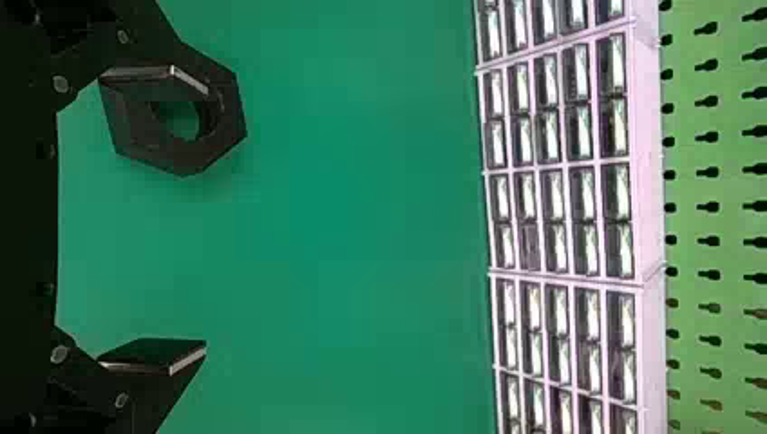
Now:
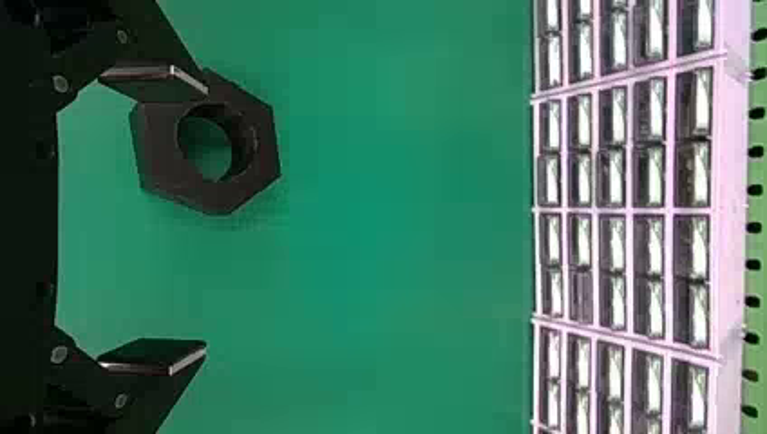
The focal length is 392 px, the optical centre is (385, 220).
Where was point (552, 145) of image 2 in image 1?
[496, 112]
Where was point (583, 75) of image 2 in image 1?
[519, 45]
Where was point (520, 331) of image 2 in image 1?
[479, 286]
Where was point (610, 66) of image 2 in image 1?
[541, 36]
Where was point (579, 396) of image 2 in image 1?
[532, 337]
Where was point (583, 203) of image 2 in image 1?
[526, 162]
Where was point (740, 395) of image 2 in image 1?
[664, 318]
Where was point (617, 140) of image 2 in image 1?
[551, 102]
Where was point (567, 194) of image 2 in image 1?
[511, 155]
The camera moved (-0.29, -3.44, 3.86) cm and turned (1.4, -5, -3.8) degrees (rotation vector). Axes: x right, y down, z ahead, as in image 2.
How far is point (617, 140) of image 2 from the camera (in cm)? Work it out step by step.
Same point in image 1: (551, 102)
Lens distortion: small
Without the rotation = (551, 102) rotated by (-1.4, 5, 3.8) degrees = (599, 120)
Shift in y = 120 − 140 = -20 px
Pixels from centre = 120 − 220 = -100 px
Depth = (focal length × move down − pixels from centre × move ahead) ÷ shift = (392 × (-3.44) − (-100) × 3.86) ÷ (-20) = (-1348.48 − (-386)) ÷ (-20) = -962.48 ÷ (-20) = 48.1 cm
